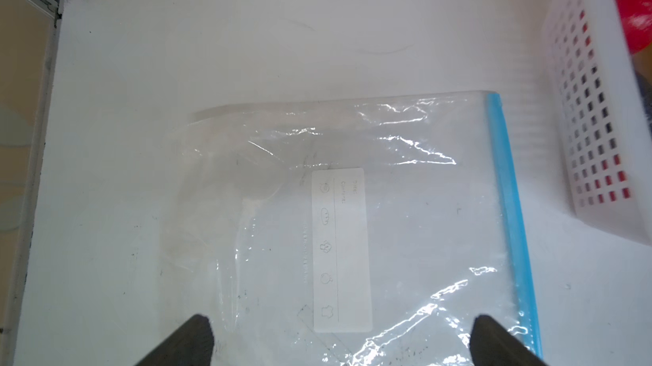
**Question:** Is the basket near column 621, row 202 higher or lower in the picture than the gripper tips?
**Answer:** Higher.

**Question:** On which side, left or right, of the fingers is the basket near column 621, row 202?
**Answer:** Right.

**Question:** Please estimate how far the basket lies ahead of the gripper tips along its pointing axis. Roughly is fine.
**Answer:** About 91 mm.

